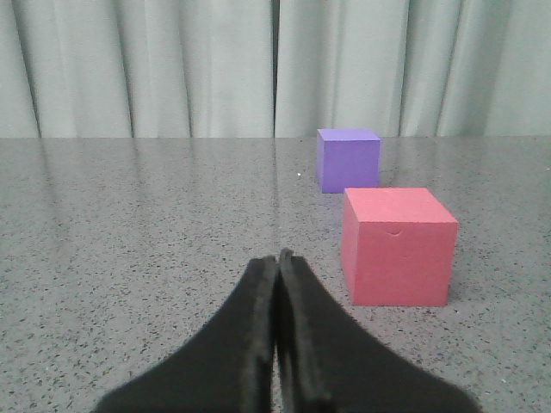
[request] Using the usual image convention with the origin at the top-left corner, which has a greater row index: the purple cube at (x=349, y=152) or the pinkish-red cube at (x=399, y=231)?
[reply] The pinkish-red cube.
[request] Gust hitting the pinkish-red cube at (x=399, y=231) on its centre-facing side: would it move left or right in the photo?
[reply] Right.
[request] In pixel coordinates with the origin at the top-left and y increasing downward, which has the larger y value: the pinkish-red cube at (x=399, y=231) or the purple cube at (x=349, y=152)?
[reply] The pinkish-red cube.
